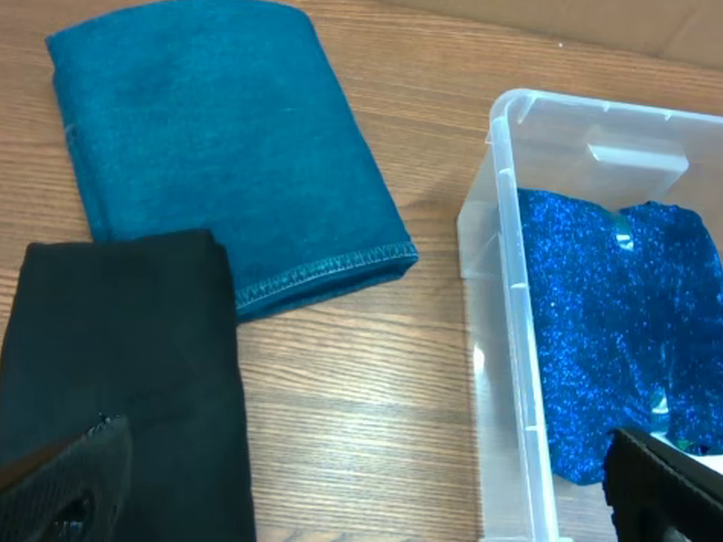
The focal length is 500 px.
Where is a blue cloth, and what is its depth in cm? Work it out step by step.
Position in the image: (218, 147)
Endpoints: (81, 195), (352, 117)
Span in pixels = √((352 - 81)² + (195 - 117)²) = 282 px
Physical span ≈ 22.7 cm
Distance = focal length × physical span / span in pixels = 500 × 22.7 / 282 = 40.2 cm
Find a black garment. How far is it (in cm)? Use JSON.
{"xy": [121, 344], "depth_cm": 30.2}
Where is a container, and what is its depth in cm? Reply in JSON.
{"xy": [612, 153], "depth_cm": 39.1}
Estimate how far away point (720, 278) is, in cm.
40.6
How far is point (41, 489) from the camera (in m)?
0.07
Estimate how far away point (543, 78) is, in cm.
55.5
